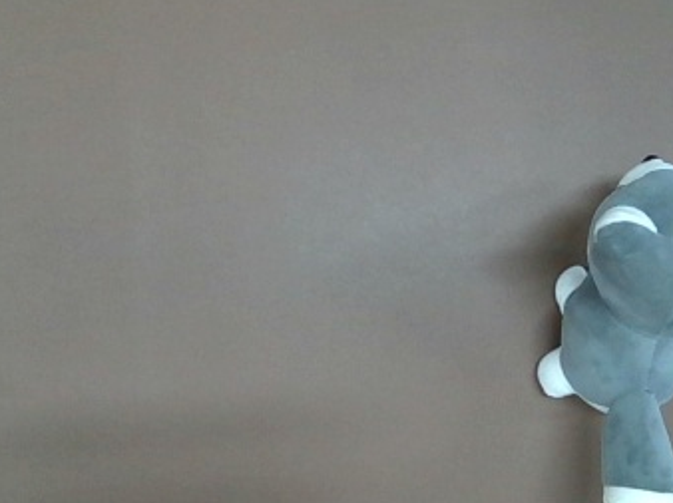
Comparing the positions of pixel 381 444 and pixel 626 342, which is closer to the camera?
pixel 626 342

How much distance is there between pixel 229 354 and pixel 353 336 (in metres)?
0.105

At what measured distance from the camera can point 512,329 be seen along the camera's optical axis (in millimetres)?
659

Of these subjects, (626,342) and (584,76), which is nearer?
(626,342)

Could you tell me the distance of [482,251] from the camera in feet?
2.171

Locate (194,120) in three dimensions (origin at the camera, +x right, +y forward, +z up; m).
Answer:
(-0.122, 0.660, 0.112)

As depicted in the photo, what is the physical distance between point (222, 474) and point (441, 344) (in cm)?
21.5

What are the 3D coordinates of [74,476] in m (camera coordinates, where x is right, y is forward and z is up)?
(-0.220, 0.641, -0.189)

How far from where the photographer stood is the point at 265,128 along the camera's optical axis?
661mm

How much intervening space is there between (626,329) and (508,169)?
0.576 feet

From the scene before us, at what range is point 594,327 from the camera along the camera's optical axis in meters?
0.587

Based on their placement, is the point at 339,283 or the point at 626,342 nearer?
the point at 626,342

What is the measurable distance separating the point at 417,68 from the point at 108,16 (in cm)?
26.8

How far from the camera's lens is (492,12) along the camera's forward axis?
2.207 ft

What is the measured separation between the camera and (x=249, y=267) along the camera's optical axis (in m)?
0.655

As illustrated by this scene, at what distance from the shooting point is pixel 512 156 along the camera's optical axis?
667 mm

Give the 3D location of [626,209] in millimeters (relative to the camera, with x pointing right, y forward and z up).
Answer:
(196, 522, 28)

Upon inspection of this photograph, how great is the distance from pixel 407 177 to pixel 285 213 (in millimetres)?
108

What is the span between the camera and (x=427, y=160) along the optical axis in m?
0.664

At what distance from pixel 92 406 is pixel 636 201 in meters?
0.458

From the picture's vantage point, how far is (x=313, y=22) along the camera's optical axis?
0.667m
